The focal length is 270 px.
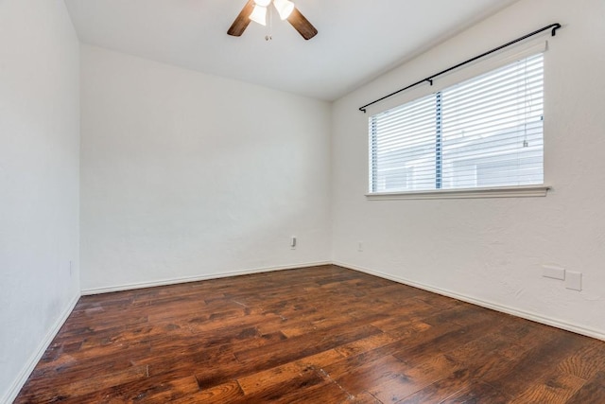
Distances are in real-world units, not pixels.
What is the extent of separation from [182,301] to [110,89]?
2190 millimetres

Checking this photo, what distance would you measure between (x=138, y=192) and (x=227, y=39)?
1.76 meters

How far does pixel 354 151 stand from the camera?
3.72 m

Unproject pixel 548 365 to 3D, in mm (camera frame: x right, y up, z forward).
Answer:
(1288, -855, 1428)

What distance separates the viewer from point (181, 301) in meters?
2.43

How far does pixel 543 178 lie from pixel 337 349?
190cm

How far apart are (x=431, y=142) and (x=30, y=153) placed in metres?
3.11

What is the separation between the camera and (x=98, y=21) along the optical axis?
7.50ft

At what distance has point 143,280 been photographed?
9.30 feet

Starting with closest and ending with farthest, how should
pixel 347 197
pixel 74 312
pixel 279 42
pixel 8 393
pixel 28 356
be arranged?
pixel 8 393
pixel 28 356
pixel 74 312
pixel 279 42
pixel 347 197

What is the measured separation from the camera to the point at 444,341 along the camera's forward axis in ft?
5.54

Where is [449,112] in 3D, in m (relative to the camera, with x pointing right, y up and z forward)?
(1.41, 0.86, 2.62)

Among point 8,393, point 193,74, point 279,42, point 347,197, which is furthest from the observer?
point 347,197

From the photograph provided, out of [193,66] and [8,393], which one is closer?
[8,393]

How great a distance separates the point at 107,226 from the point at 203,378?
2.07 metres

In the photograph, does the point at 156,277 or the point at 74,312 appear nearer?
the point at 74,312

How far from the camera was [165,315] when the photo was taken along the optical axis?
2113mm

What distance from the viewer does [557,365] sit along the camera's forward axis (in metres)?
1.43

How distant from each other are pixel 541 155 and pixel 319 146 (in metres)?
2.58

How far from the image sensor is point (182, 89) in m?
3.06

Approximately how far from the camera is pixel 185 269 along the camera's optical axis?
3.05 m

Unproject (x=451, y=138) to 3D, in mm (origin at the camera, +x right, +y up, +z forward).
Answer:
(1429, 608, 2621)

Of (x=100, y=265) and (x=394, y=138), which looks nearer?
(x=100, y=265)
